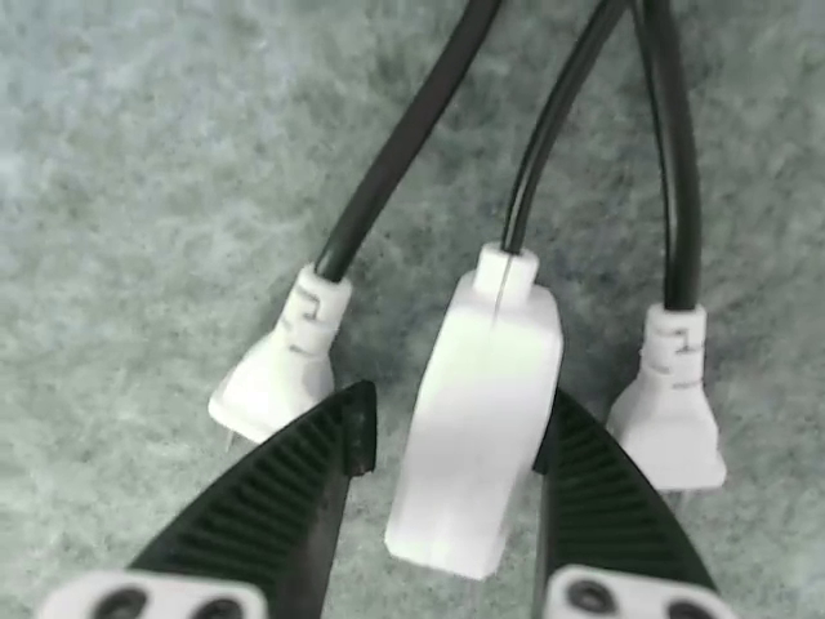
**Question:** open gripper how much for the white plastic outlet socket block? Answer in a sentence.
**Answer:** Measured across, the white plastic outlet socket block comes to 0.024 metres.

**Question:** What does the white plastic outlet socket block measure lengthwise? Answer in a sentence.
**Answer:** The true length of the white plastic outlet socket block, not its pixel size, is 0.064 metres.

